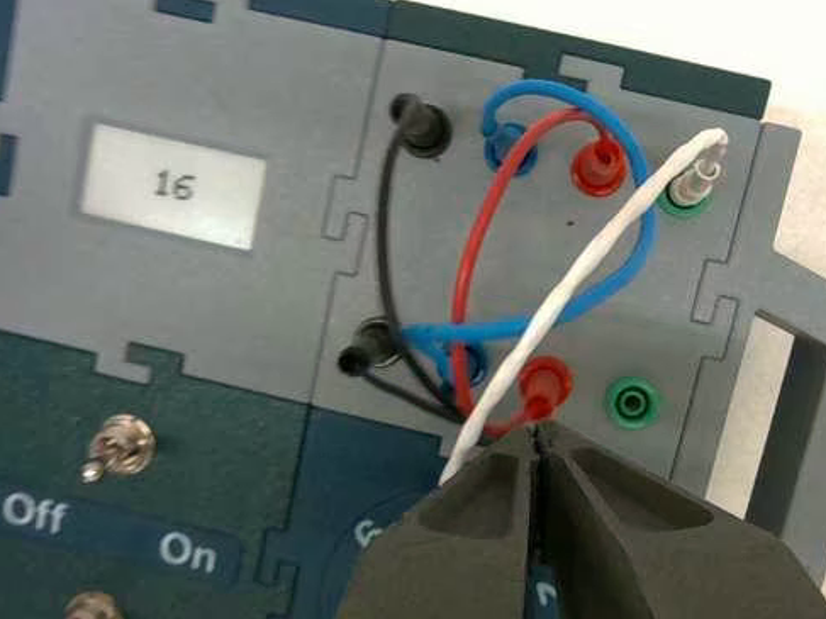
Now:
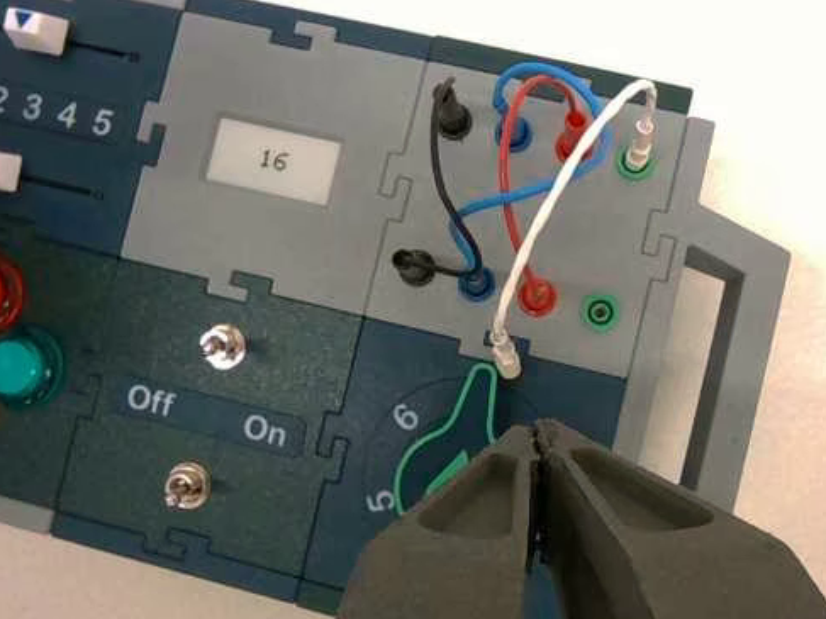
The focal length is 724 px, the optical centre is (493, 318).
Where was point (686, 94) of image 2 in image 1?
[761, 88]
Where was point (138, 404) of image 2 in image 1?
[18, 517]
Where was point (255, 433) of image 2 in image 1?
[175, 555]
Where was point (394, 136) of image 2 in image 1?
[340, 151]
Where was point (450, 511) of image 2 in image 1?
on the gripper
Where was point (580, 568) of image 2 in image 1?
on the gripper
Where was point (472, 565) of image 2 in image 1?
on the gripper
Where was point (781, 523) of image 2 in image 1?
out of view
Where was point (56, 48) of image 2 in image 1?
out of view
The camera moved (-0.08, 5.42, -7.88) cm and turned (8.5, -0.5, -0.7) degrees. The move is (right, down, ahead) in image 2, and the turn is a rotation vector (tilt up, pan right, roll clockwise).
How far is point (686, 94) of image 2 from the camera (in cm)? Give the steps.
In image 1: (761, 88)
Lens distortion: small
Without the rotation = (761, 88) rotated by (-8.5, 0.5, 0.7) degrees = (761, 204)
Parallax in y = 204 - 94 = 110 px
Pixels from centre = 204 - 318 = -114 px
Depth = (focal length * move down - pixels from centre * move ahead) / parallax = (724 * 5.42 - (-114) * (-7.88)) / 110 = (3924.08 - 898.32) / 110 = 3025.76 / 110 = 27.5 cm
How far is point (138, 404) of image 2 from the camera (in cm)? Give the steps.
In image 1: (18, 517)
Lens distortion: small
Without the rotation = (18, 517) rotated by (-8.5, 0.5, 0.7) degrees = (-1, 631)
Parallax in y = 631 - 404 = 227 px
Pixels from centre = 631 - 318 = 313 px
Depth = (focal length * move down - pixels from centre * move ahead) / parallax = (724 * 5.42 - 313 * (-7.88)) / 227 = (3924.08 - (-2466.44)) / 227 = 6390.52 / 227 = 28.2 cm
